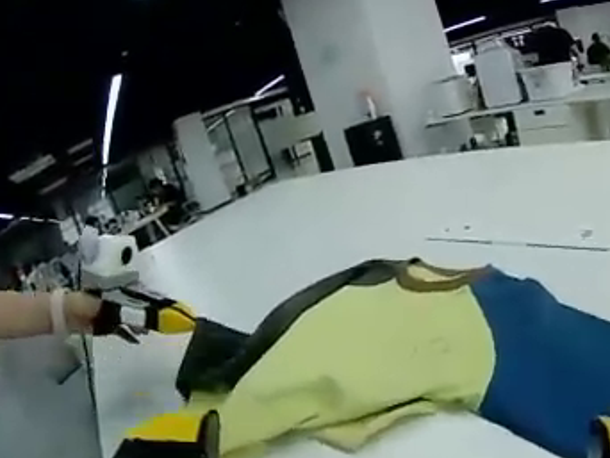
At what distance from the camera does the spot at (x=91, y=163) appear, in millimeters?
Maybe 5474 mm.

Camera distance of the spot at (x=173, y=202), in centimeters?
Maybe 518.3 cm.

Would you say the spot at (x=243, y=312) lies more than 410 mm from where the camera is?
yes

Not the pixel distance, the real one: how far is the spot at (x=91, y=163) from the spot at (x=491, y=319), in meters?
I get 6.495 m.

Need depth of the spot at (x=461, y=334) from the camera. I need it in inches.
It's about 12.7 in away.

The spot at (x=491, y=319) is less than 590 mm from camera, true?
yes

